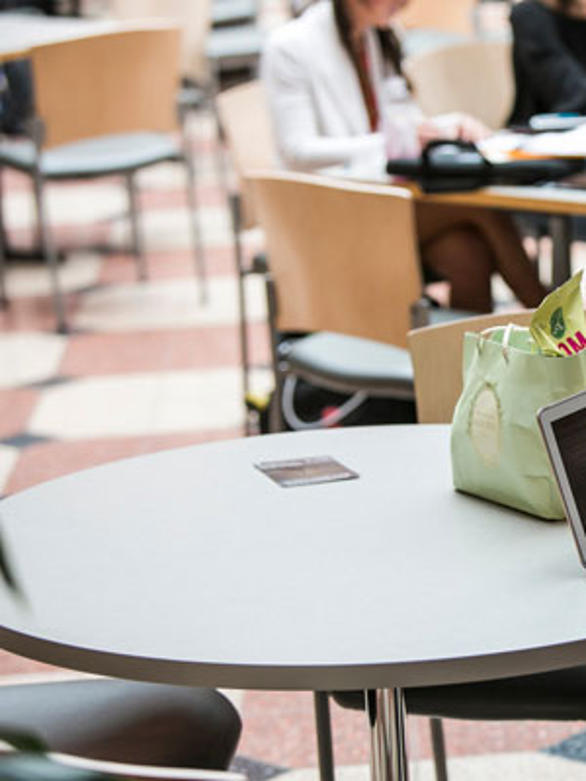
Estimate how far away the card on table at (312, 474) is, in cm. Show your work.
Edge pixels: (254, 465), (359, 477)
Actual span ≈ 13.7 cm
Span in the image = √((359 - 254)² + (477 - 465)²) = 106 px
Focal length ≈ 2750 px
Distance from the camera = focal length · actual span / span in the image = 2750 · 13.7 / 106 = 355.4 cm
